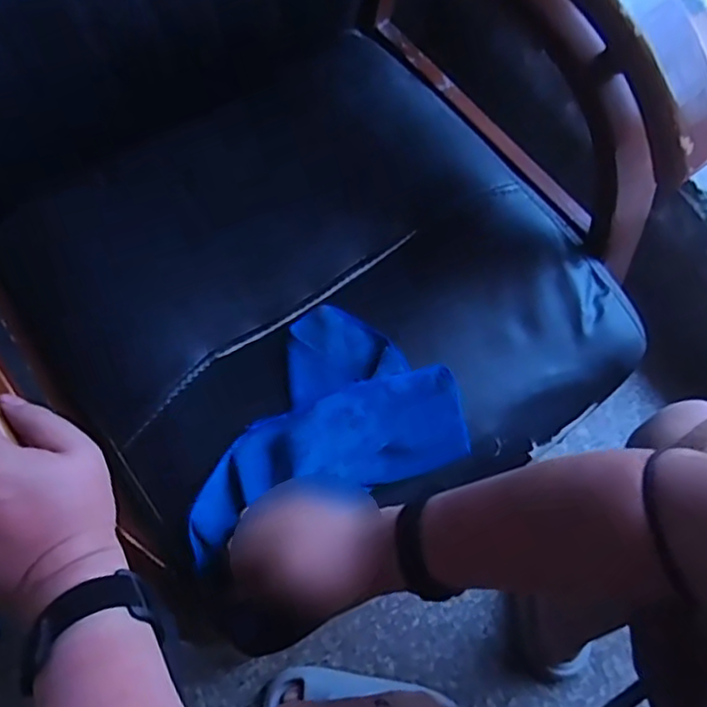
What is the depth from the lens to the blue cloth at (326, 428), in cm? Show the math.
Edge pixels: (188, 521), (460, 402)
Actual span across the line of sight: about 26.4 cm
Span in the image = sqrt((460 - 188)^2 + (521 - 402)^2) = 297 px
Focal length: about 650 px
Distance = focal length * actual span / span in the image = 650 * 26.4 / 297 = 57.8 cm
